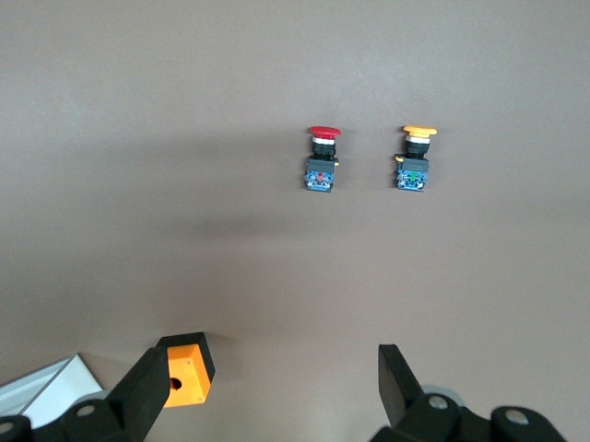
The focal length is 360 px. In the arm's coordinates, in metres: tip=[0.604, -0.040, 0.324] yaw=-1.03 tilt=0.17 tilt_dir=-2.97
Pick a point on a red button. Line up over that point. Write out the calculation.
Red button: at (322, 159)
Spot straight below the gripper: (301, 199)
Error right in the image ≈ 0.027 m
Error up in the image ≈ 0.055 m
Image right, in the arm's axes = (cos(yaw), sin(yaw)) = (cos(-1.03), sin(-1.03)) = (0.515, -0.857)
Image up, in the arm's axes = (-sin(yaw), cos(yaw)) = (0.857, 0.515)
Move = error right × image right + error up × image up = 0.027 × (0.515, -0.857) + 0.055 × (0.857, 0.515) = (0.061, 0.005) m
Goal = tip + move = (0.604, -0.040) + (0.061, 0.005) = (0.665, -0.035) m
Length of the move = √(0.061² + 0.005²) = 0.061 m
Lined up already (within 0.02 m)? 0.061 ≥ 0.02, so no
